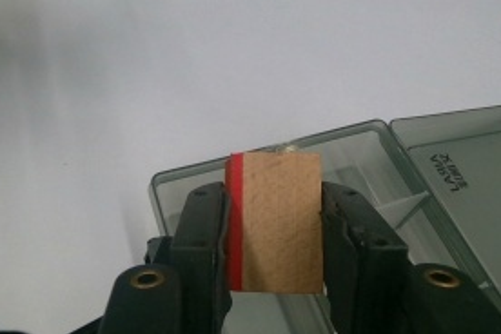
When the lid and the wooden block seen at 273,178 are slid together sideways, which edge of the wooden block seen at 273,178 makes contact, right or left?
a. left b. right

b.

Going sideways from the right border of the picture to the lid, would the path cross the wooden block seen at 273,178's horizontal position?
a. no b. yes

a.

Would `dist(the wooden block seen at 273,178) > dist(the lid)` evaluate to true, with dist measured from the camera?
a. yes b. no

b.

